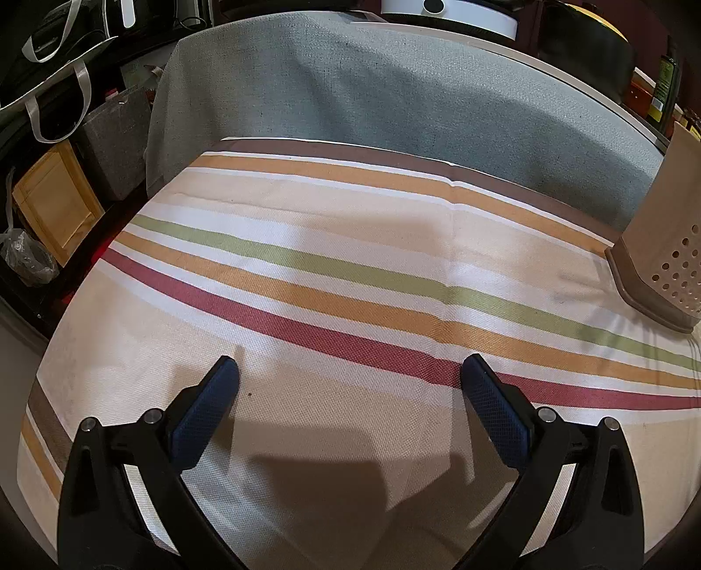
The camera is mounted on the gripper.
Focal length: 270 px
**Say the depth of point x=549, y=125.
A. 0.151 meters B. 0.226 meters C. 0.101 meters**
B

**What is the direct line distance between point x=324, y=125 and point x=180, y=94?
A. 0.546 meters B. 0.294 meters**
B

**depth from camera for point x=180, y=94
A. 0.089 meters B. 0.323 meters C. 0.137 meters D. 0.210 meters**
B

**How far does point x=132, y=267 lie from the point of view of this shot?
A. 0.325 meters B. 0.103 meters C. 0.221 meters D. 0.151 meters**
D

